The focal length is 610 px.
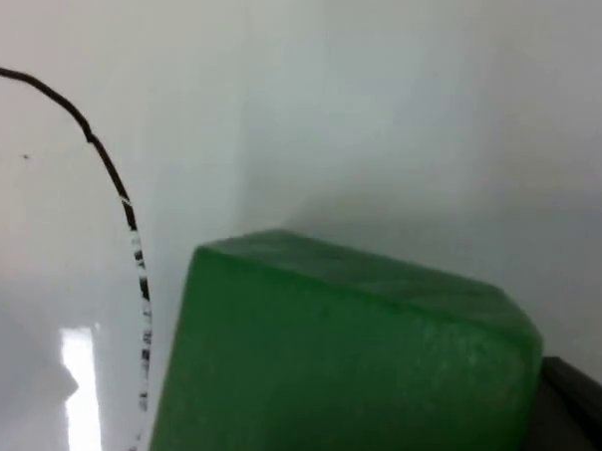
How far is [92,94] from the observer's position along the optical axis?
14.5 cm

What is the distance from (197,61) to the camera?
5.48 inches

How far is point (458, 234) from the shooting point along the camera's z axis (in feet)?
0.419

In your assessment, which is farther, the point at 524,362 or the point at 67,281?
the point at 67,281

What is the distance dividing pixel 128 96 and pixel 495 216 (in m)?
0.087

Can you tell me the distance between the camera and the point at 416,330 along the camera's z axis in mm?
84

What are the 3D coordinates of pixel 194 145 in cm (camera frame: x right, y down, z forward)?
(-2.4, -1.8, 14.0)

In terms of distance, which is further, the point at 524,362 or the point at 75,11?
the point at 75,11

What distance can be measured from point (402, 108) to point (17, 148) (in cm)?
9.3

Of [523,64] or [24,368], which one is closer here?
[523,64]

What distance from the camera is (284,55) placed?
13.5cm

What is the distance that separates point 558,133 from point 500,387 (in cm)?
6.4

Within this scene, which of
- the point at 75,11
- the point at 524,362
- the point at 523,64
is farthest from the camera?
the point at 75,11

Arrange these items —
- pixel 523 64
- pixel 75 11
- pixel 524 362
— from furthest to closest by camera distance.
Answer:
pixel 75 11 → pixel 523 64 → pixel 524 362

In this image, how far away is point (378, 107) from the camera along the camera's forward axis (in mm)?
131

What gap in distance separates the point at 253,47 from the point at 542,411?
94 millimetres

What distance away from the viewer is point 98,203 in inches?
5.71

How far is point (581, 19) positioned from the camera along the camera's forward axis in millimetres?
122

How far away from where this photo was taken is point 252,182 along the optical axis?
13.7cm

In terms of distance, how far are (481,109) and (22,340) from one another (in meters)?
0.120

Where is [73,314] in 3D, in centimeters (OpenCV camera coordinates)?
(-5.5, 2.2, 14.7)

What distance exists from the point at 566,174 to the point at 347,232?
0.046m

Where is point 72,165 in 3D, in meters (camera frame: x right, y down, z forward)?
(-0.055, -0.014, 0.146)
